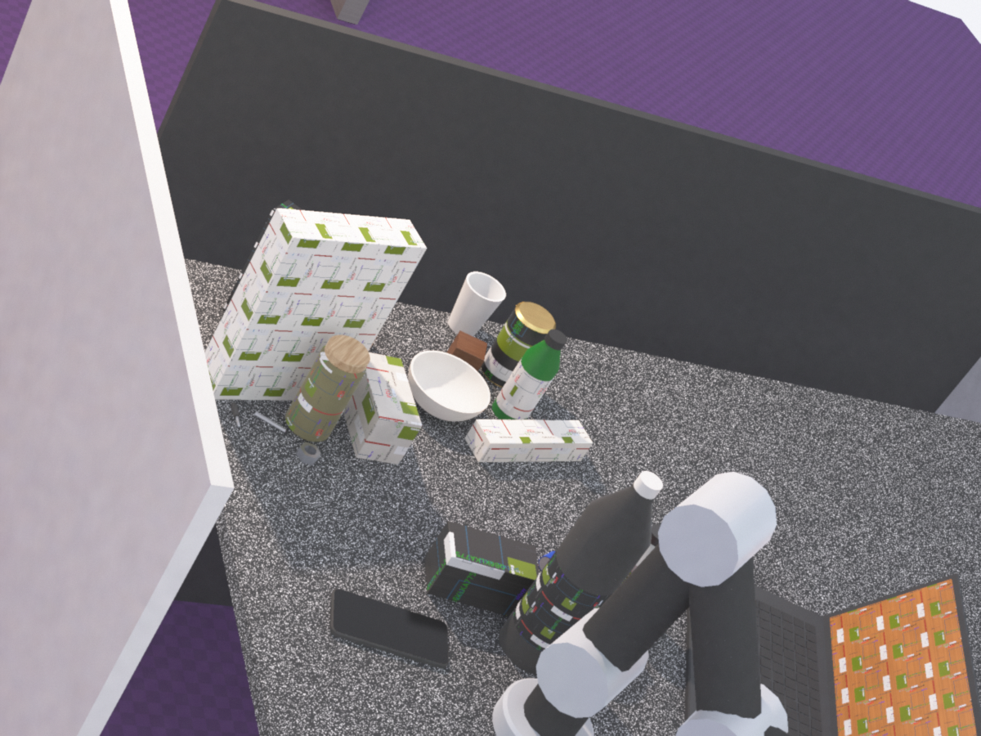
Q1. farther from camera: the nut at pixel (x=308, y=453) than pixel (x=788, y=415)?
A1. no

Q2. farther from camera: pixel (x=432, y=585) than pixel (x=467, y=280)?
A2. no

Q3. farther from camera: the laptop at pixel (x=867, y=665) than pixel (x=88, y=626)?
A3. yes

